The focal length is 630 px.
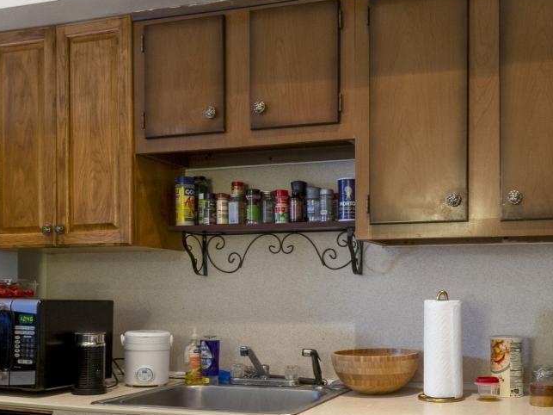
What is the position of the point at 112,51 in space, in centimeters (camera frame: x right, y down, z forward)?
(-57, -54, 251)

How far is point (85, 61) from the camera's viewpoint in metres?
2.55

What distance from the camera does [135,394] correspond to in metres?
2.17

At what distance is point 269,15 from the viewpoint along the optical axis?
2.26m

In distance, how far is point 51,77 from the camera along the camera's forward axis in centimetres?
260

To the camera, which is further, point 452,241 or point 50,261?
point 50,261

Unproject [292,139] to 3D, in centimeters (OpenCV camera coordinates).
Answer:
(7, -22, 217)

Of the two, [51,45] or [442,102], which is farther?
[51,45]

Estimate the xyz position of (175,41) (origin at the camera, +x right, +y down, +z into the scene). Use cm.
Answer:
(-34, -56, 241)

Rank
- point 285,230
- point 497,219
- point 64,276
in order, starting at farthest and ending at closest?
point 64,276 > point 285,230 > point 497,219

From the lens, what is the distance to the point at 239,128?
227 cm

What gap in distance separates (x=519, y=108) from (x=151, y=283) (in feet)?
5.31

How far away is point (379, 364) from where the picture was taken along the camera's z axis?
1.99m

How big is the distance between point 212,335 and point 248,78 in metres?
1.00

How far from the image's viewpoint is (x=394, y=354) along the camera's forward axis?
6.96 ft

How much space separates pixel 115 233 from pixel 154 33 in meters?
0.72

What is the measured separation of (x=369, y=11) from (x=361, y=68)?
18cm

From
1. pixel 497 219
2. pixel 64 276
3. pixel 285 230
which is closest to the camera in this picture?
pixel 497 219

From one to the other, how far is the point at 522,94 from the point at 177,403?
1580mm

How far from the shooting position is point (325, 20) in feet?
7.13

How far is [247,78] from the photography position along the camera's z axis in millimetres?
2264

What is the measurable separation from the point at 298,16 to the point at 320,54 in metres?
0.16
